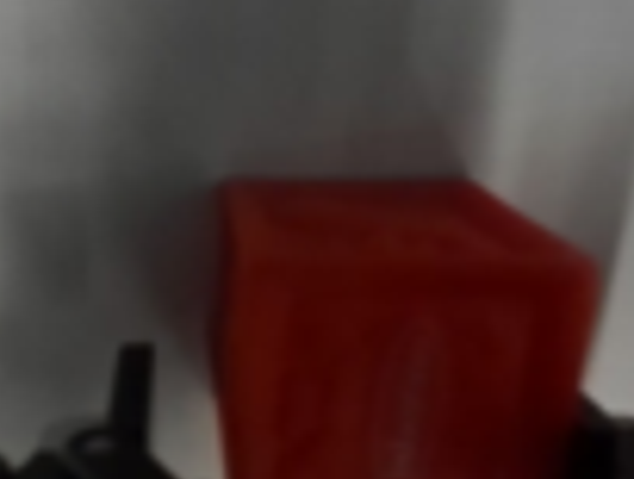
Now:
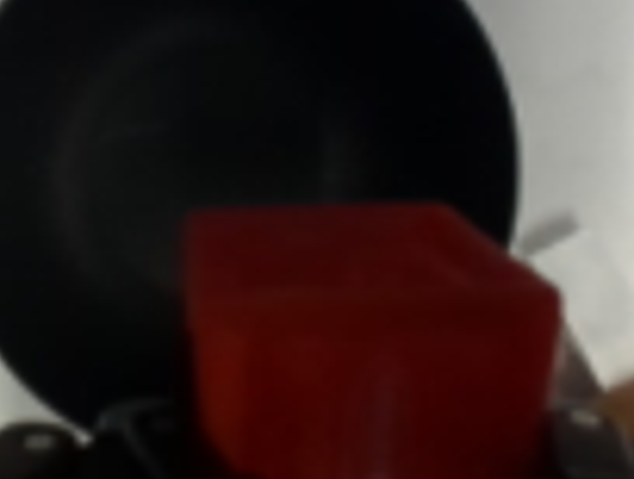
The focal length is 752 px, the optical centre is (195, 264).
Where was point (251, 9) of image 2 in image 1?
out of view
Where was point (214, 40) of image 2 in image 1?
out of view
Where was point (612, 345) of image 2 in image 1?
out of view
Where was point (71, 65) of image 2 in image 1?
out of view
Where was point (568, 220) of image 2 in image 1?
out of view
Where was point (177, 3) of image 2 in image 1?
out of view
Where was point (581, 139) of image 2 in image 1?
out of view
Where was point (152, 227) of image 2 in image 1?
out of view
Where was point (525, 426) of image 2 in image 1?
on the gripper
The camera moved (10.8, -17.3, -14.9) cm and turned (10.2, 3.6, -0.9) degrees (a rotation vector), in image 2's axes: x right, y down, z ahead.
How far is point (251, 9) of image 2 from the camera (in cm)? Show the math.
Match in image 1: out of view, so can't triangulate
Depth ≈ 27.4 cm
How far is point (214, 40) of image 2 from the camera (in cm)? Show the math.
Match in image 1: out of view, so can't triangulate
Depth ≈ 27.9 cm
